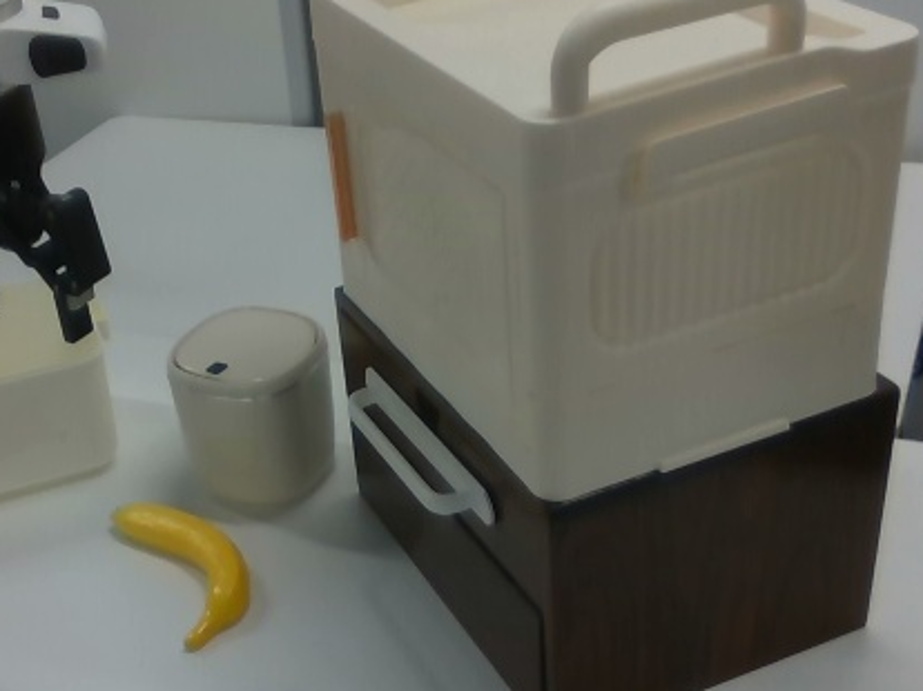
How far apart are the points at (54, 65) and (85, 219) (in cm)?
9.4
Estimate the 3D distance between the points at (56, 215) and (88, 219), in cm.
2.4
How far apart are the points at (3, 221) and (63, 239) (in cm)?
4.6
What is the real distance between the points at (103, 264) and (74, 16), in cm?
14.9
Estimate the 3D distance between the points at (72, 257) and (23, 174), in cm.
5.8
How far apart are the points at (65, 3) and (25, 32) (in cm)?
5.9
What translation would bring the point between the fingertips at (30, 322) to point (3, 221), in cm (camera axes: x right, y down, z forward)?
-0.4, -5.7, -7.1
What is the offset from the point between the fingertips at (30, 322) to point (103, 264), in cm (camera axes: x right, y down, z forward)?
5.8, -3.2, -6.4
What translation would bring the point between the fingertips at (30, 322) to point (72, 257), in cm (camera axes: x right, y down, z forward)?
4.1, -3.3, -8.4
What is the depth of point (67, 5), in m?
0.820
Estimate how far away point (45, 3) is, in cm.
81.2
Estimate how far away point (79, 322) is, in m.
0.871
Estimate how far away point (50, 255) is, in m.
0.854
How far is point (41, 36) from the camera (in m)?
0.781
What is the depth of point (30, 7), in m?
0.798
